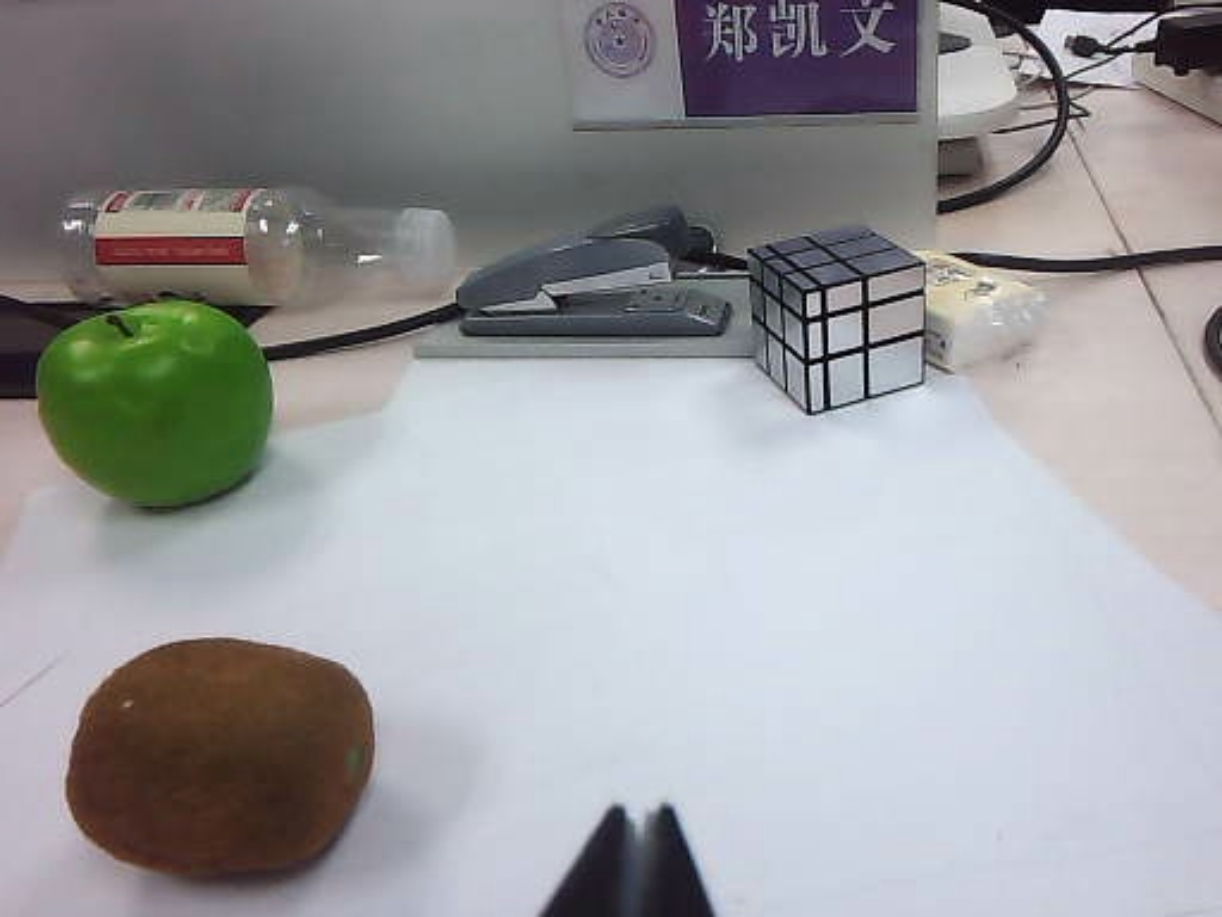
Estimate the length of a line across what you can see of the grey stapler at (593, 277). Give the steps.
Actual size ≈ 5.3 cm
Opposite edges: (593, 228), (593, 335)
Size in the image = 335 - 228 = 107 px
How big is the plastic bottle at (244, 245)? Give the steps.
Actual size ≈ 20.9 cm
Opposite edges: (63, 245), (454, 245)
Size in the image = 454 - 63 = 391 px
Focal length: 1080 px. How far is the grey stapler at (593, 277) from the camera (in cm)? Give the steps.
Distance = focal length · actual size / size in the image = 1080 · 5.3 / 107 = 53.5 cm
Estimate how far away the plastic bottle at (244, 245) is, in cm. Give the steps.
Distance = focal length · actual size / size in the image = 1080 · 20.9 / 391 = 57.7 cm
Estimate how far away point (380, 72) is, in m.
0.583
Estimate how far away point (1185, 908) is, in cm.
25.1
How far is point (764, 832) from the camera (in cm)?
27.8
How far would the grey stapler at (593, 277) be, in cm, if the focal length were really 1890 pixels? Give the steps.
Distance = focal length · actual size / size in the image = 1890 · 5.3 / 107 = 93.6 cm
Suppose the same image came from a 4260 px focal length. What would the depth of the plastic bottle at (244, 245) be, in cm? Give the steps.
Distance = focal length · actual size / size in the image = 4260 · 20.9 / 391 = 227.7 cm
